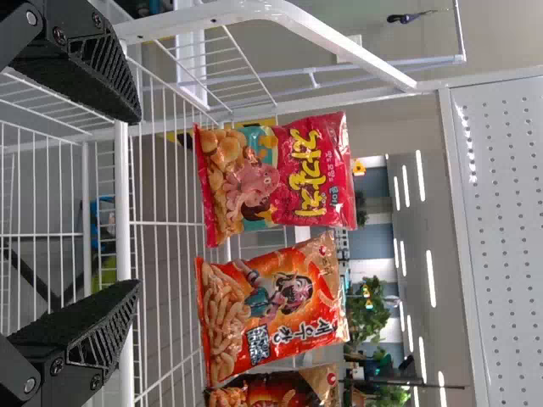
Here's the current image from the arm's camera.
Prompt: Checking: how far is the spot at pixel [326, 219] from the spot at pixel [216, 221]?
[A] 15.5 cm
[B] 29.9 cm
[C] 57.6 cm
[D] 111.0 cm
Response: [A] 15.5 cm

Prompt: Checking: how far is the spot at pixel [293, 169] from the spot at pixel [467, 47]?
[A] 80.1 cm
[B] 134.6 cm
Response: [B] 134.6 cm

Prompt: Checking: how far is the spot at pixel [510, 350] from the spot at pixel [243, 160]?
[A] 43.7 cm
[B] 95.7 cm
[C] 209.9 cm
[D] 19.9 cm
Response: [A] 43.7 cm

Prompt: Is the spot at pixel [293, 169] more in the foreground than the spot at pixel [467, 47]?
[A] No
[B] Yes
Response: [B] Yes

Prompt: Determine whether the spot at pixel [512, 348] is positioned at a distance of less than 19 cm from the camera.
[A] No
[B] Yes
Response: [A] No

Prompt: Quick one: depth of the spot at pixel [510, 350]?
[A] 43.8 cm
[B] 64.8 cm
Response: [A] 43.8 cm

